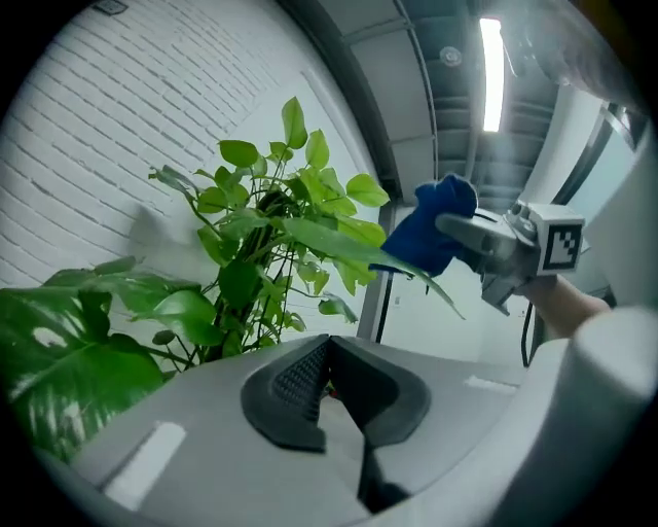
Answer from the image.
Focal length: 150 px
When the surface at x=202, y=231 and the surface at x=222, y=134 are compared by distance to the camera, the closer is the surface at x=202, y=231.
The segment joining the surface at x=290, y=296 and the surface at x=349, y=294 has a length of 88.5 cm.
Of the surface at x=304, y=313 and the surface at x=425, y=197, the one sitting further away is the surface at x=304, y=313.
The scene depth at the surface at x=349, y=294 is 169.6 cm.
As far as I can tell, the surface at x=290, y=296 is 95.9 cm from the camera.
The estimated depth of the surface at x=221, y=200 from the camera is 42.1 cm.
The straight-line distance between the surface at x=222, y=134 and the surface at x=221, y=200 is 39.6 cm.
